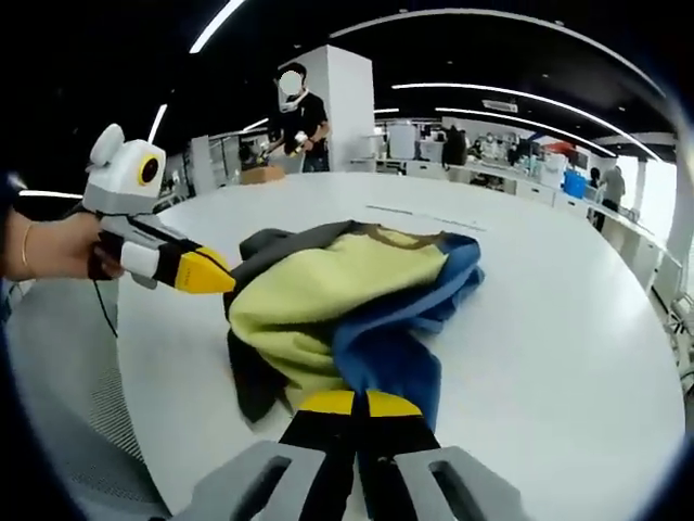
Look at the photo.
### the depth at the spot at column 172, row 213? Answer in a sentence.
The distance between the camera and the spot at column 172, row 213 comes out to 0.883 m.

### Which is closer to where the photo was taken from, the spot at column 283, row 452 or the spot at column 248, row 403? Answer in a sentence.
Comparing the spot at column 283, row 452 with the spot at column 248, row 403, the nearer to the camera is the spot at column 283, row 452.

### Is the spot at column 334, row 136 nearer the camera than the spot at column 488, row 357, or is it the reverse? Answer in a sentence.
When the spot at column 334, row 136 and the spot at column 488, row 357 are compared by distance to the camera, the closer is the spot at column 488, row 357.

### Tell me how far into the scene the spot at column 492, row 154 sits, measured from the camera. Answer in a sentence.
From the lens, the spot at column 492, row 154 is about 4.038 m away.

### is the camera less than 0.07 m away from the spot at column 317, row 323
no

